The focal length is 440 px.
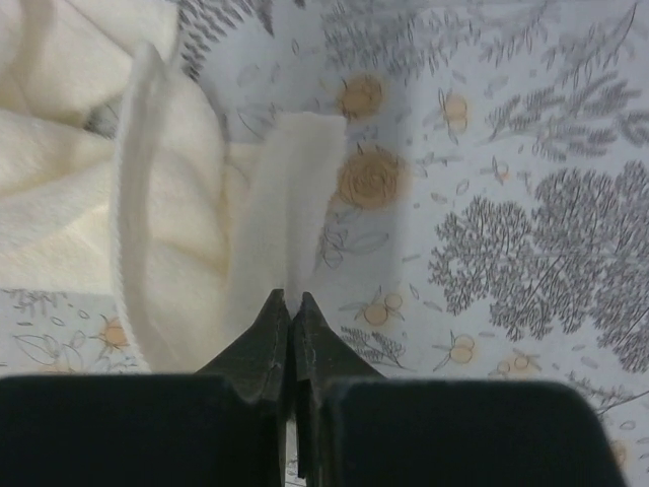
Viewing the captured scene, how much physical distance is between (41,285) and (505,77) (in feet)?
0.765

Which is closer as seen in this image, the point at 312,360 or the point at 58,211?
the point at 312,360

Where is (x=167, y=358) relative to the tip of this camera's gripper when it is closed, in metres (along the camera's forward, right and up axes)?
(0.023, -0.052, -0.027)

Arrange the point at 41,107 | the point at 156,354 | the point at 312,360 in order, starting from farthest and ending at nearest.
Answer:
the point at 41,107, the point at 156,354, the point at 312,360

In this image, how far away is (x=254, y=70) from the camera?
211mm

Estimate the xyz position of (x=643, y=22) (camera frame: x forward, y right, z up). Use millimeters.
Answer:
(209, 144, 100)

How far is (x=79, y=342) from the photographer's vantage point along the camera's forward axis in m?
0.228

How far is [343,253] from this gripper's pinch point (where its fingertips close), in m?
0.077

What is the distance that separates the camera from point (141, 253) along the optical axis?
16.7 centimetres

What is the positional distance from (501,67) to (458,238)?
0.082 meters

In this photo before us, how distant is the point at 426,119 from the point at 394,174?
1.16 inches

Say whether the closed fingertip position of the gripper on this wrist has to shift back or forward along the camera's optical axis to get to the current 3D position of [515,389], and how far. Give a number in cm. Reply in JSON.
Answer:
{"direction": "back", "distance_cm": 11.5}

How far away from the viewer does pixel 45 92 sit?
0.197 meters

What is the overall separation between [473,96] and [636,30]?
76 mm

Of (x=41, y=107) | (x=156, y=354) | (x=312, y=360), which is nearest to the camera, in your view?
(x=312, y=360)

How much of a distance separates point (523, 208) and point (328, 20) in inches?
5.10

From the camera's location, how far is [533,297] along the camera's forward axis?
0.223 meters

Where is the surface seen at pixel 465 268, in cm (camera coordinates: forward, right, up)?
(22.2, 6.9, -1.2)

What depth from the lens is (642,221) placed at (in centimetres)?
21.9

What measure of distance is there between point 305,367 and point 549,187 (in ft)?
0.593

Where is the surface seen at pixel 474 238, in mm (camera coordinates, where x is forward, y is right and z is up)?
(220, 73, 2)

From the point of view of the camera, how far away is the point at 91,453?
29mm

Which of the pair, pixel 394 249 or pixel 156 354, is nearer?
pixel 156 354

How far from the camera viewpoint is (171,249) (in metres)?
0.177

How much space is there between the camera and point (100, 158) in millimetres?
200

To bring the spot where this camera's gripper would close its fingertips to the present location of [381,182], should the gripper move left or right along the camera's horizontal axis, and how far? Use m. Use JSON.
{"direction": "right", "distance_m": 0.039}

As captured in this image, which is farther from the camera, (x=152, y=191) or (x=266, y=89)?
(x=266, y=89)
